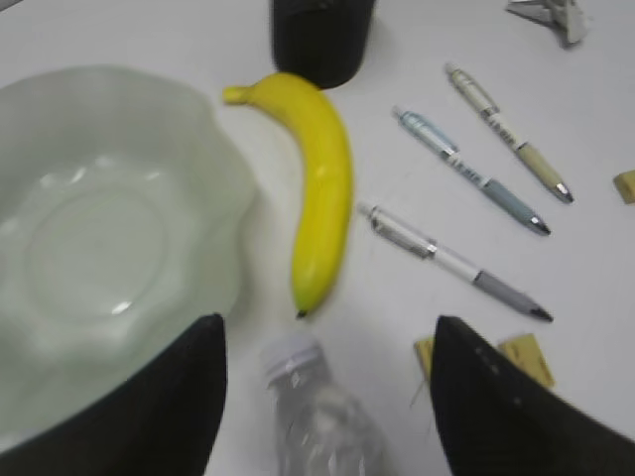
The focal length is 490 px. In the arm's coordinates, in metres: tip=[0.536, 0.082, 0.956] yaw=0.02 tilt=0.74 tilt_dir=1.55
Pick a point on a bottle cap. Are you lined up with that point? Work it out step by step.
Bottle cap: at (289, 357)
Going straight down, the gripper lands at: (312, 389)
Offset right in the image ~ -0.013 m
Offset up in the image ~ 0.016 m
Image right, in the arm's axes = (cos(yaw), sin(yaw)) = (cos(0.02), sin(0.02)) = (1.000, 0.020)
Image up, in the arm's axes = (-sin(yaw), cos(yaw)) = (-0.020, 1.000)
Move = offset right * image right + offset up * image up = -0.013 * (1.000, 0.020) + 0.016 * (-0.020, 1.000) = (-0.013, 0.016) m
New position = tip + move = (0.536, 0.082) + (-0.013, 0.016) = (0.523, 0.098) m
Distance to move = sqrt((-0.013)**2 + 0.016**2) = 0.021 m
Lined up (within 0.02 m)? 0.021 >= 0.02, so no
